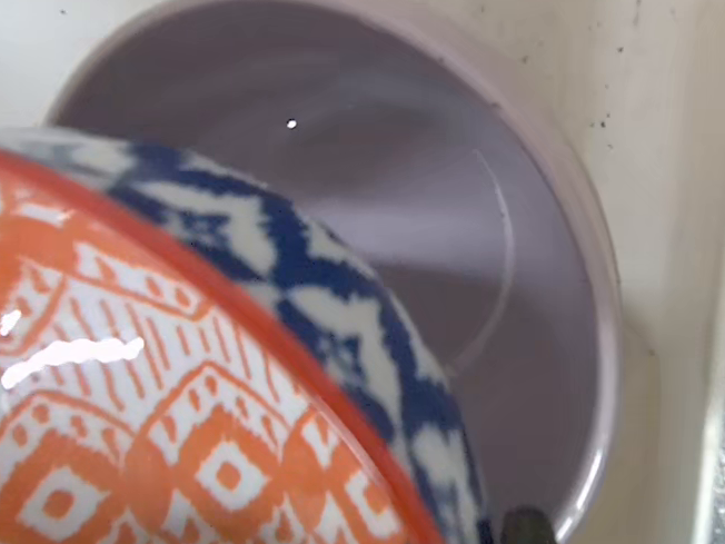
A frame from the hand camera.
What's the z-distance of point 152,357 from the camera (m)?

Along the camera's viewing axis, point 152,357 is 0.146 meters out.

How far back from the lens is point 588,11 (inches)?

Along the camera's viewing axis, point 588,11 is 6.2 inches out.

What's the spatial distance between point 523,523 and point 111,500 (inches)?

In the real scene, point 523,523 and point 111,500 are separated by 3.4 inches, point to point.

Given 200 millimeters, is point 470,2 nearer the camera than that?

Yes

